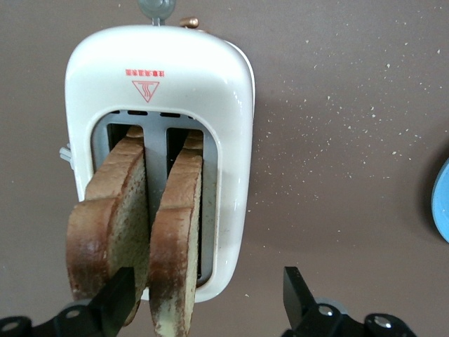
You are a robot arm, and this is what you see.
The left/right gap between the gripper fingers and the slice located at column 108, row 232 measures 4.9 cm left.
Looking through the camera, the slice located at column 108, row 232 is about 13.6 cm away.
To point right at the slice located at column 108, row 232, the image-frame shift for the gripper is up.
